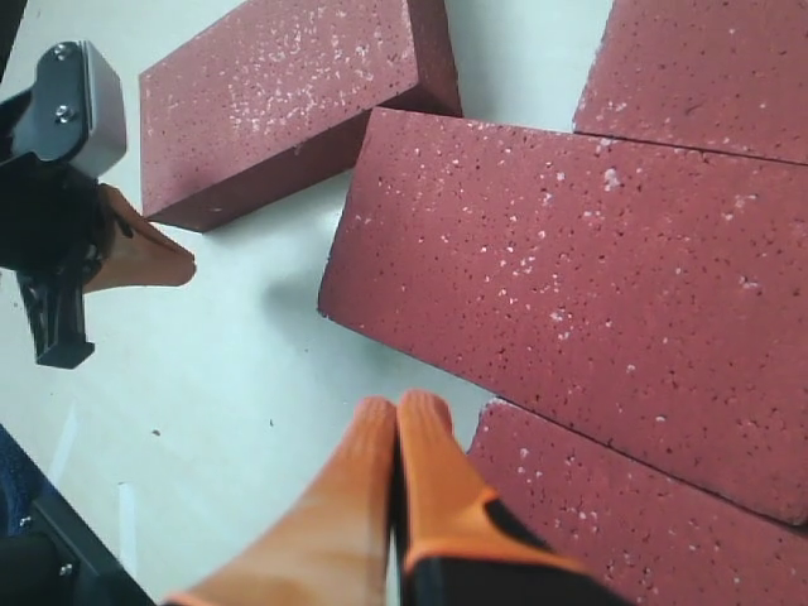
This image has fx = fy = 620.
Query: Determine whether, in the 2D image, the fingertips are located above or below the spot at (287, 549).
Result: Above
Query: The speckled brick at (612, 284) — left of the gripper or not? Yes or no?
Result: No
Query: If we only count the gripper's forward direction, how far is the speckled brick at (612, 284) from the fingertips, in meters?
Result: 0.129
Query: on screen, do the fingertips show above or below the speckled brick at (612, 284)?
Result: Below
